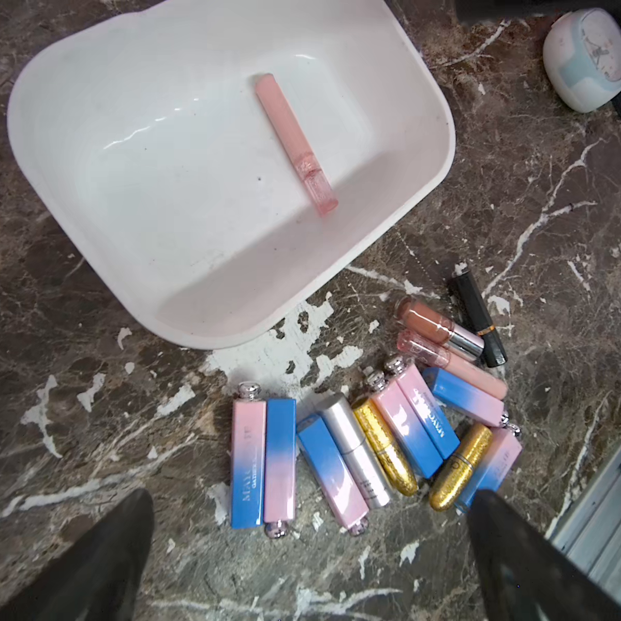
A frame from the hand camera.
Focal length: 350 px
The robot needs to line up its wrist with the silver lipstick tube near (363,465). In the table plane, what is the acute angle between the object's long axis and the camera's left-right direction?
about 59°
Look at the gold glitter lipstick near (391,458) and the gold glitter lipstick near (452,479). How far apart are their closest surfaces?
about 2.0 cm
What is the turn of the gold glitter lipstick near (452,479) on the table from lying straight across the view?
about 42°
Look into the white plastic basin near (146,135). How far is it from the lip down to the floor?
about 6.2 cm
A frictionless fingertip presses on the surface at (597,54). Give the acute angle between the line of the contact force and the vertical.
about 4°
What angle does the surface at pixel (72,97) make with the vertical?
about 6°
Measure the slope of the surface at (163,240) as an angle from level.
about 1°
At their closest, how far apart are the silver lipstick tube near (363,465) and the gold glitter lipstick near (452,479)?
about 4.4 cm
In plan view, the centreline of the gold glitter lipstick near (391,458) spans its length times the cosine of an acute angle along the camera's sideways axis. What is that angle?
about 56°
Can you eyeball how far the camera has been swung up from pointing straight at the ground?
about 21°
